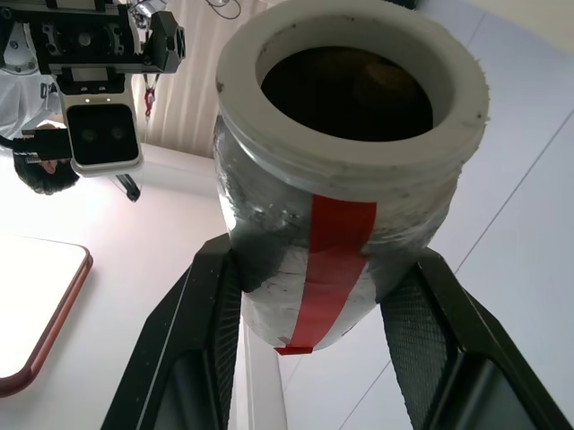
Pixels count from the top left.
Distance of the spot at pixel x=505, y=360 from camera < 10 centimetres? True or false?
True
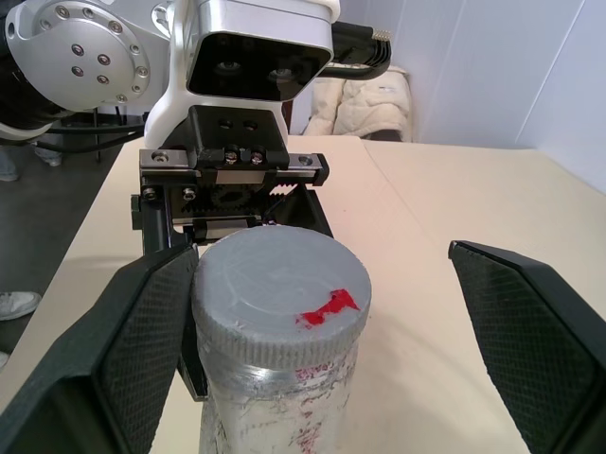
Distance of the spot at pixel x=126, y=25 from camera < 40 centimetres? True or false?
True
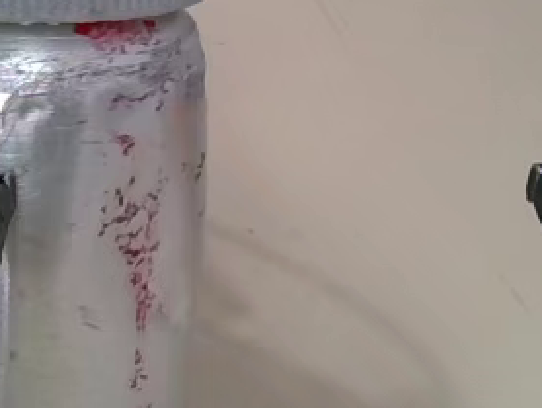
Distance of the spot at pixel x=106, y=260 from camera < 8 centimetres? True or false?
False
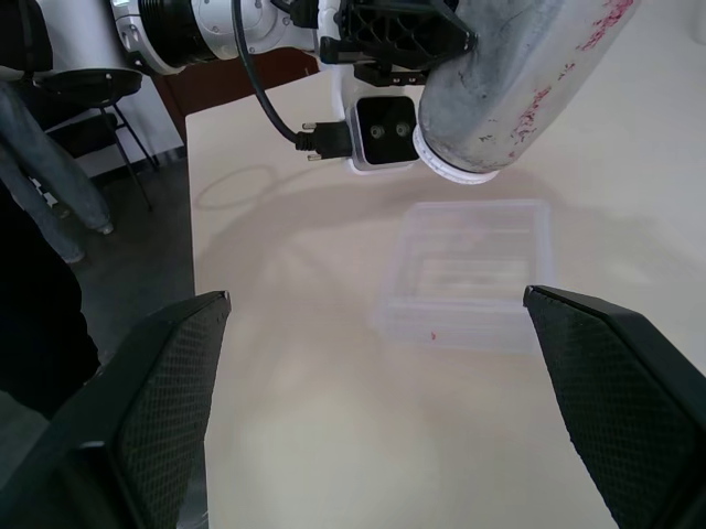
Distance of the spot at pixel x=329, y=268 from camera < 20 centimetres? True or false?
False
